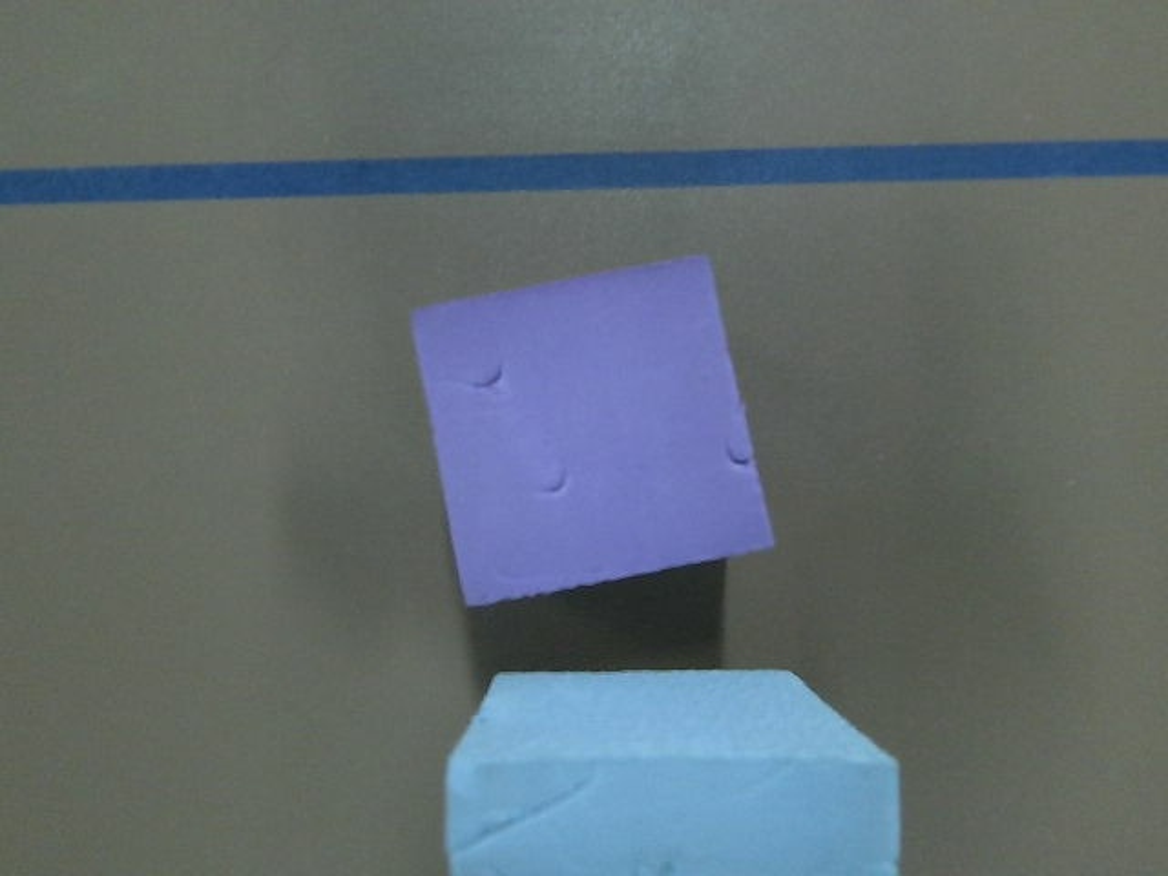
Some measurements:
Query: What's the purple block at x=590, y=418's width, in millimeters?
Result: Just about 60 mm.
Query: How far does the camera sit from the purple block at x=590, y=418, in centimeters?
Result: Estimated at 16.5 cm.
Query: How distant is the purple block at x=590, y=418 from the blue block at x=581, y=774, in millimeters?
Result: About 72 mm apart.
